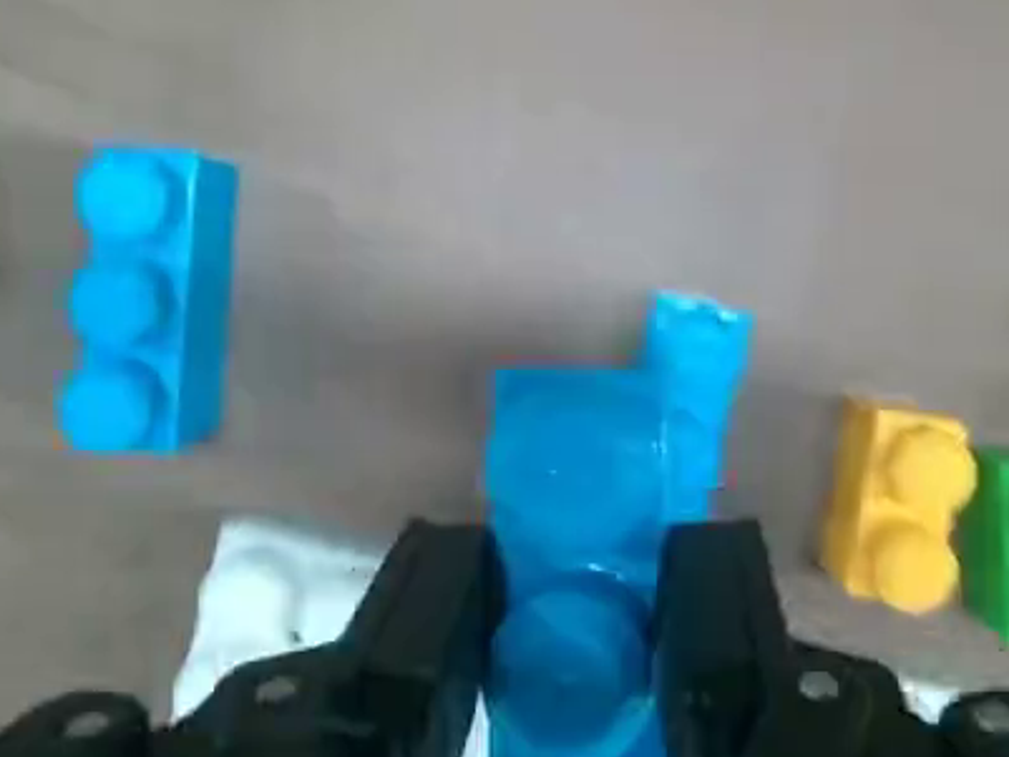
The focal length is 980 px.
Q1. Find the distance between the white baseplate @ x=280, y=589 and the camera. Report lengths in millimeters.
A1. The depth is 304 millimeters.

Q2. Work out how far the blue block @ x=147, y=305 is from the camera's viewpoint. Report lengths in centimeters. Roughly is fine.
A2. Depth: 29 centimeters.

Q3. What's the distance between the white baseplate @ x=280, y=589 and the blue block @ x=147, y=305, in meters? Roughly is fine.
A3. Around 0.10 meters, point to point.

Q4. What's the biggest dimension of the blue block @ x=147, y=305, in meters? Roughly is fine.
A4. Around 0.09 meters long.

